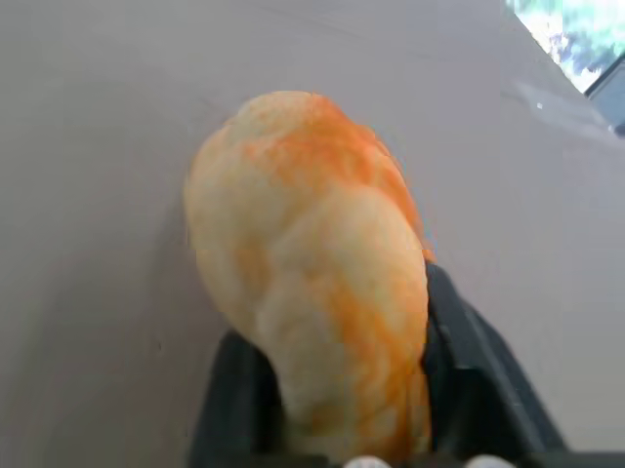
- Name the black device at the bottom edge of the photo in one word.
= Gripper
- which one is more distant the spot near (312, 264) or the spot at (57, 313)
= spot at (57, 313)
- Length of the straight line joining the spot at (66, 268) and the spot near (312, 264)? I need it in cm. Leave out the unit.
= 8.0
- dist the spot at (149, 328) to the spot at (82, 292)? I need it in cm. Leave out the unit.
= 2.2
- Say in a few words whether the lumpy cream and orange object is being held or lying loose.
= Being held
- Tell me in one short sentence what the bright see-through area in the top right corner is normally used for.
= It is used to let in daylight and give a view outside.
